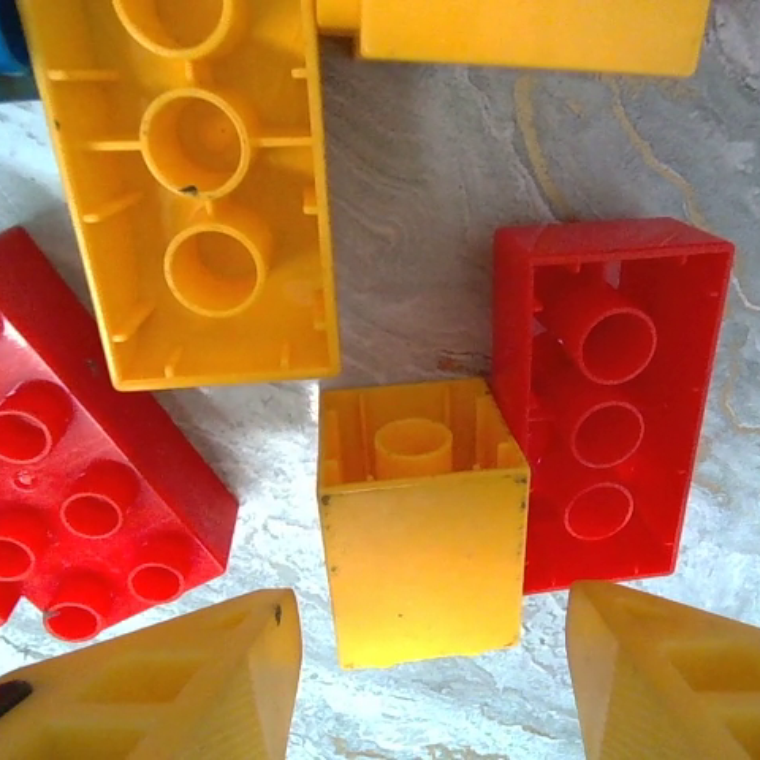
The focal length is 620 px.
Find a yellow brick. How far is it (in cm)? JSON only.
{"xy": [581, 35], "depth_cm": 6.7}
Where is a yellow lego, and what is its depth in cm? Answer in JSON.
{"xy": [423, 467], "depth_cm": 9.6}
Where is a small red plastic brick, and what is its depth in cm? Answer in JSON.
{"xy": [68, 499], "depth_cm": 9.2}
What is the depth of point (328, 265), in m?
0.08
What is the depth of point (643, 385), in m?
0.11
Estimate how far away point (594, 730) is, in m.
0.08
